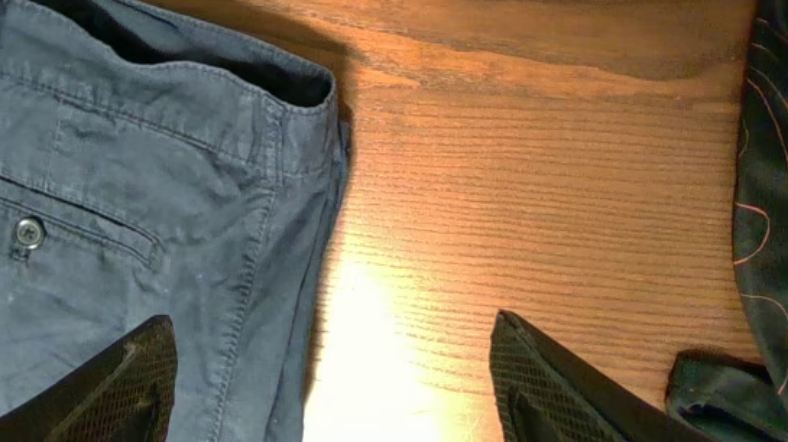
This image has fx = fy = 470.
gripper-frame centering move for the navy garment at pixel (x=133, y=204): left 107 mm, down 46 mm
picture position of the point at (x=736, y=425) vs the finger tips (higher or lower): lower
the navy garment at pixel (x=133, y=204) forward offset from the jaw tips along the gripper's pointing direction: 152 mm
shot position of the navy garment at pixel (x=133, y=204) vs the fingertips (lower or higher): higher
